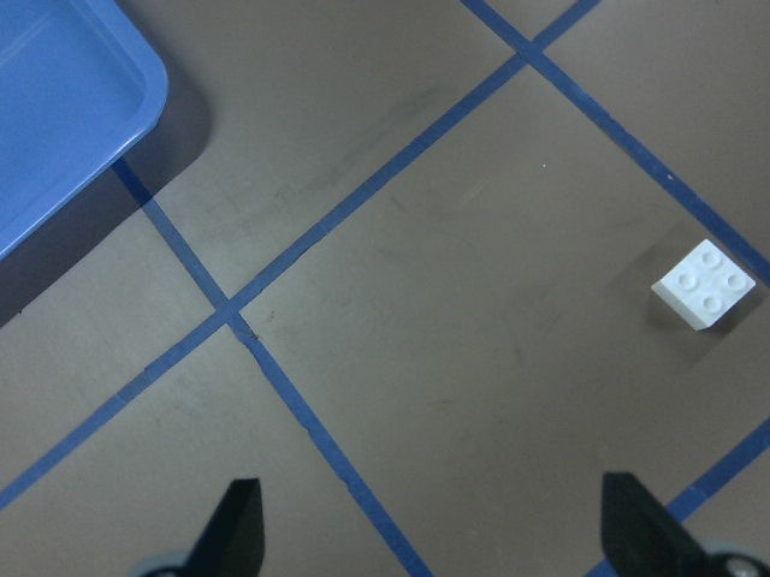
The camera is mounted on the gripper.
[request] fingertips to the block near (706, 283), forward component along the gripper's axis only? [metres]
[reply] 0.121
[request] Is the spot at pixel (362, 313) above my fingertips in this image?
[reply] yes
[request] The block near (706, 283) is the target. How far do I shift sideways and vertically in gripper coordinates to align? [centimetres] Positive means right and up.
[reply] 14.5, 4.7
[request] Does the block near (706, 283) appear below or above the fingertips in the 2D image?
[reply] above
